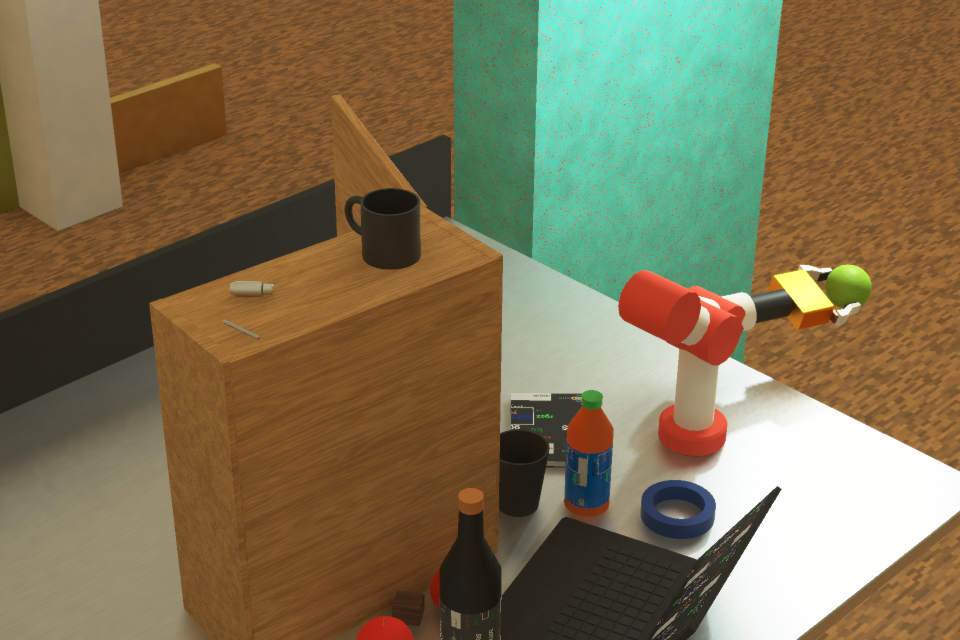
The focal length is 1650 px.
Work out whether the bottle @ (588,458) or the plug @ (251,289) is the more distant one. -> bottle
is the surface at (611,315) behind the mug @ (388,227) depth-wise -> yes
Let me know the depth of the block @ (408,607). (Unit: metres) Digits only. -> 2.19
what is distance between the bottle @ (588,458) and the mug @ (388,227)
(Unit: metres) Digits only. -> 0.52
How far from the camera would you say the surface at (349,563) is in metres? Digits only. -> 2.14
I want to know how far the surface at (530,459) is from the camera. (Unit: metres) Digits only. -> 2.42
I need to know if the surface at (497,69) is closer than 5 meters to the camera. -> yes
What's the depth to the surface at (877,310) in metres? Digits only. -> 4.49
